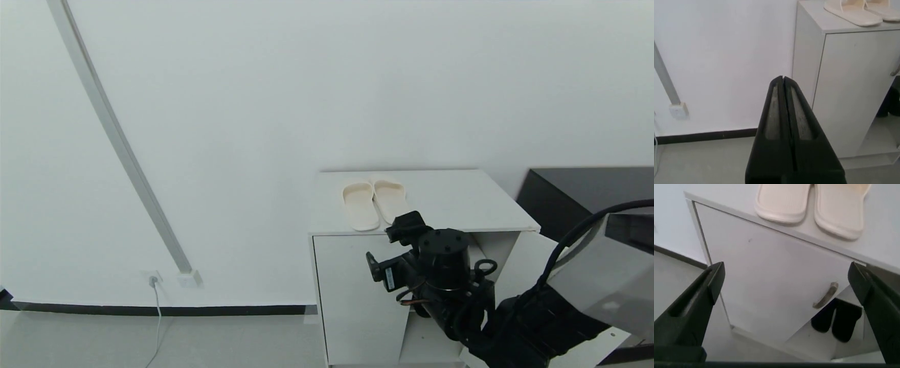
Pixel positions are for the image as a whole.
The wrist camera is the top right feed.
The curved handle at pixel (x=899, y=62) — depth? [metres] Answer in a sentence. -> Seen from the camera, the curved handle at pixel (x=899, y=62) lies at a depth of 0.591 m.
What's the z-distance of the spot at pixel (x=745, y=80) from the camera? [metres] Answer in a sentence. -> In camera coordinates, the spot at pixel (x=745, y=80) has a depth of 0.882 m.
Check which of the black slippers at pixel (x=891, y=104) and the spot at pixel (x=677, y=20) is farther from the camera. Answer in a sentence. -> Measured from the camera, the farther of the black slippers at pixel (x=891, y=104) and the spot at pixel (x=677, y=20) is the black slippers at pixel (x=891, y=104).
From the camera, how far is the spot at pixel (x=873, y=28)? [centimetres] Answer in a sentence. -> The range from the camera to the spot at pixel (x=873, y=28) is 50.5 cm.
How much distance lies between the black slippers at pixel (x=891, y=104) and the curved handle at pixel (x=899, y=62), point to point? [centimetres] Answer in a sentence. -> In the real scene, the black slippers at pixel (x=891, y=104) and the curved handle at pixel (x=899, y=62) are separated by 34.3 cm, point to point.
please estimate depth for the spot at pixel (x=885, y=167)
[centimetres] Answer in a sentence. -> In this image, the depth of the spot at pixel (x=885, y=167) is roughly 107.3 cm.
